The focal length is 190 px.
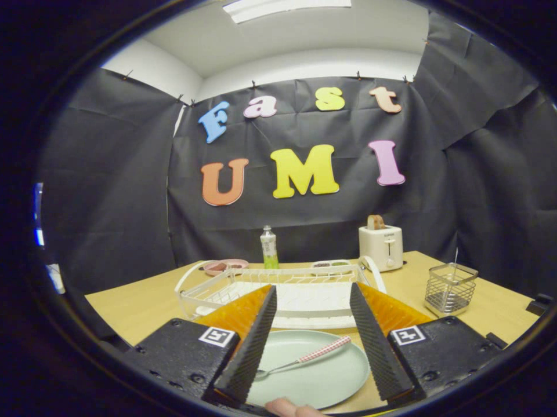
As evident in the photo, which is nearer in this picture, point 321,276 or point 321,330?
point 321,330

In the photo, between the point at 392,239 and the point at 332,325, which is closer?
the point at 332,325

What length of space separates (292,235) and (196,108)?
4.483 feet

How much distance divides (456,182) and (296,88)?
1248 mm

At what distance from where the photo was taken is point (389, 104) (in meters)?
0.88

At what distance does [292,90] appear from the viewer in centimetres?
105.7

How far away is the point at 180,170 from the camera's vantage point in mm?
1090

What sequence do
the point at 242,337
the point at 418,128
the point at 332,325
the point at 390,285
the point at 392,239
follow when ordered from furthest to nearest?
the point at 418,128
the point at 392,239
the point at 390,285
the point at 332,325
the point at 242,337

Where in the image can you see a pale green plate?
(321, 379)

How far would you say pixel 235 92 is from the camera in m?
1.15

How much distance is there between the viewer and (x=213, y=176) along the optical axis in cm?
109.0

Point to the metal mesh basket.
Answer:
(449,288)

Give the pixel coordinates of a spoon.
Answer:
(303, 359)

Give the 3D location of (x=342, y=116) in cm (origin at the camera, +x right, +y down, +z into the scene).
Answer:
(36.0, -65.3, 96.3)

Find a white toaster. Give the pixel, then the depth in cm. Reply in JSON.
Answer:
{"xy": [381, 246], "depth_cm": 54.1}

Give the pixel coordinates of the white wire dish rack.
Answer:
(286, 289)

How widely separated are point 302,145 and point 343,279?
2.710 feet

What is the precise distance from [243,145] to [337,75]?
0.95m

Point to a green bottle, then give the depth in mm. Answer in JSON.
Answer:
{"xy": [268, 248], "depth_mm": 707}

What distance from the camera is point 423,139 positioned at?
79.8 centimetres

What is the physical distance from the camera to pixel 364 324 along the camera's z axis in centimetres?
8.6

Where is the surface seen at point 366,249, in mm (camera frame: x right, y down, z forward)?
(317, 175, 610)

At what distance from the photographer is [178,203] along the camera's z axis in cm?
105.5
